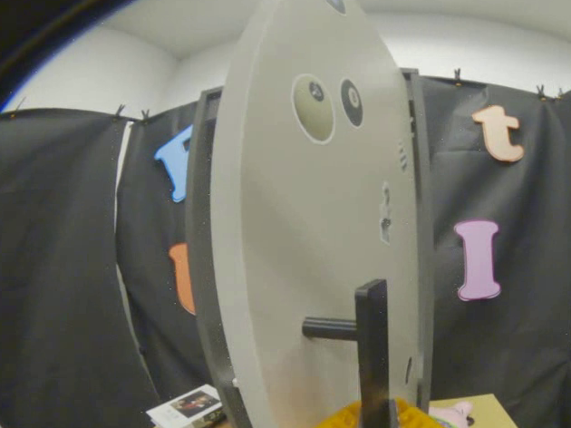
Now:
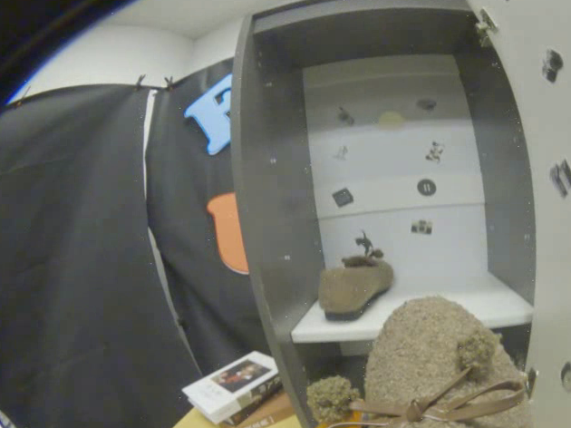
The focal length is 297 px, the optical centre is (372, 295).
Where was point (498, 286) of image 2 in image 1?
hidden
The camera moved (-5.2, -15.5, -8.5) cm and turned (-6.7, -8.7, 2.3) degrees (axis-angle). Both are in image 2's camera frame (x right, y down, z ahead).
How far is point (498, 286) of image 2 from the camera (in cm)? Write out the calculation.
In image 1: hidden, so can't triangulate
Depth ≈ 50.5 cm
